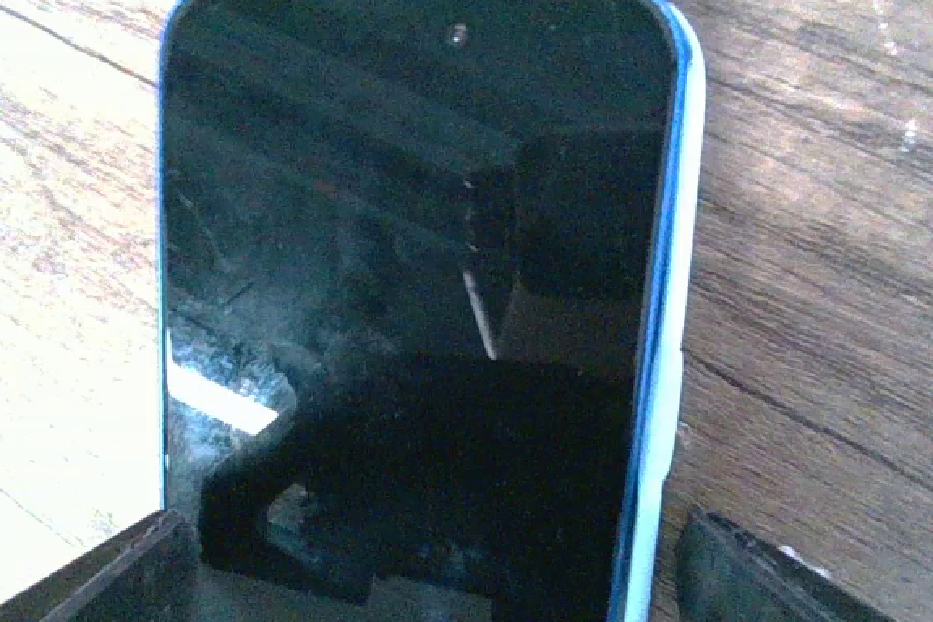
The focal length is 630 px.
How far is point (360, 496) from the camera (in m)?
0.10
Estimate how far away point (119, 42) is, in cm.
12.2
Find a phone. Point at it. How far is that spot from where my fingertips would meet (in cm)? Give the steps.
Where the fingertips would meet: at (438, 552), depth ≈ 9.5 cm
Phone: at (428, 170), depth ≈ 8.5 cm
Forward = object depth - fingertip depth = 8.5 - 9.5 = -1.0 cm
Right of the fingertips ≈ -0.1 cm
Down from the fingertips ≈ -5.5 cm
Distance = sqrt(forward^2 + right^2 + down^2) = sqrt((-1.0)^2 + (-0.1)^2 + (-5.5)^2) = 5.6 cm
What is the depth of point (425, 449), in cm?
9.1
